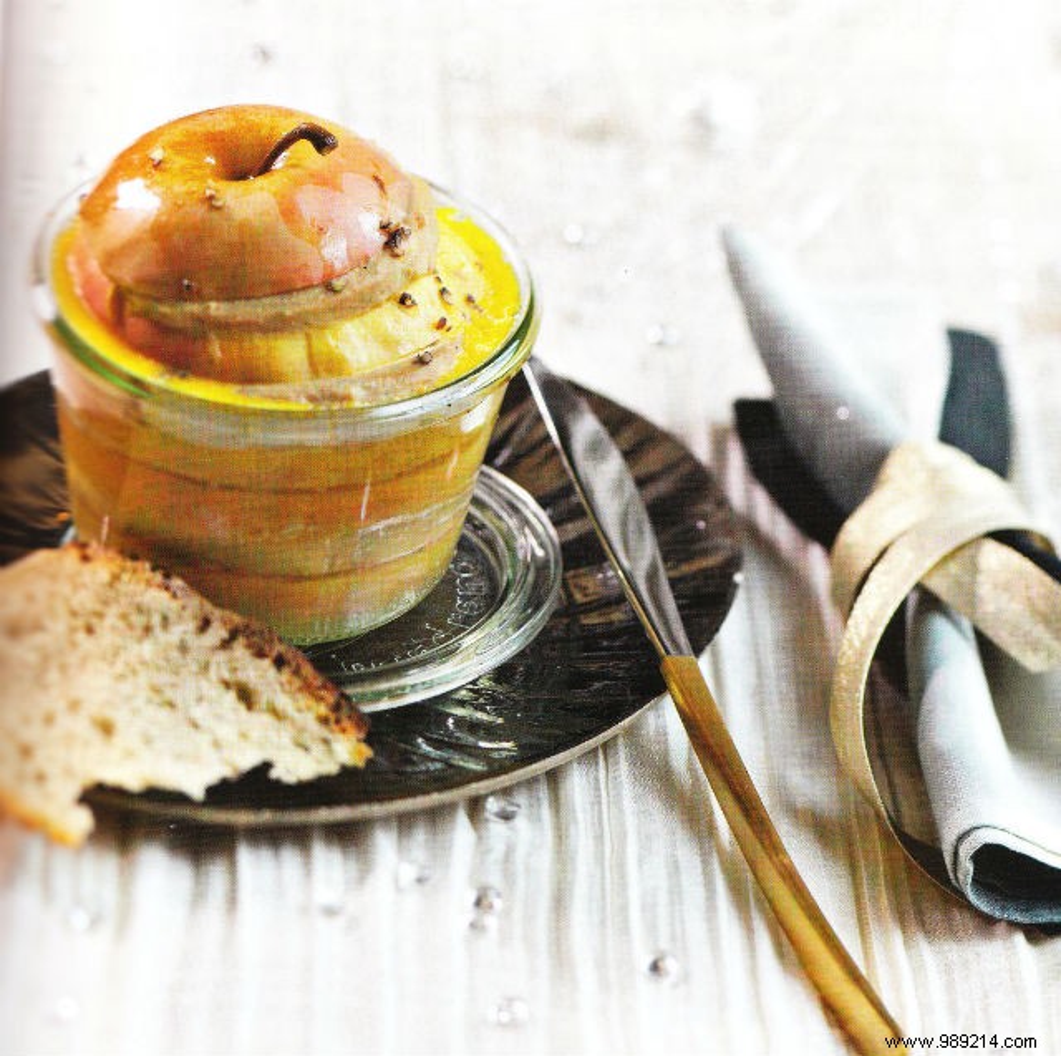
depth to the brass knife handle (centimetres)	40
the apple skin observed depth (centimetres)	38
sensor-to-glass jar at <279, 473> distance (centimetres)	40
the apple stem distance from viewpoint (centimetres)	39
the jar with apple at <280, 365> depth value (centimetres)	39
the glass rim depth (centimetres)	39
